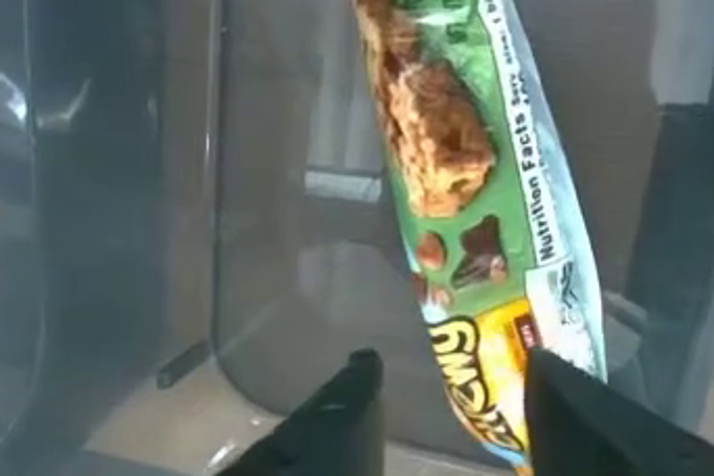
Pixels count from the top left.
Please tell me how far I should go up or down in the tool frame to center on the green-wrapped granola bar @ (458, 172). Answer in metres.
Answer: 0.03 up
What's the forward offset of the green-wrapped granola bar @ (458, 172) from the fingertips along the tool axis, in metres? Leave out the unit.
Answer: 0.03
